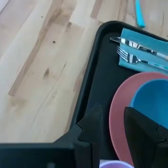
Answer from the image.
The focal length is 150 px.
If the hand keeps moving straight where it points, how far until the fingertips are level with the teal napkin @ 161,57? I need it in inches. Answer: 12.6 inches
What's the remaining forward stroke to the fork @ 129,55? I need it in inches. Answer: 11.4 inches
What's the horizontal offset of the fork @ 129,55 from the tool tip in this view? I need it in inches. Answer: right: 2.5 inches
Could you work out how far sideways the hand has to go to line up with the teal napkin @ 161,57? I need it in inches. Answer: right: 6.2 inches
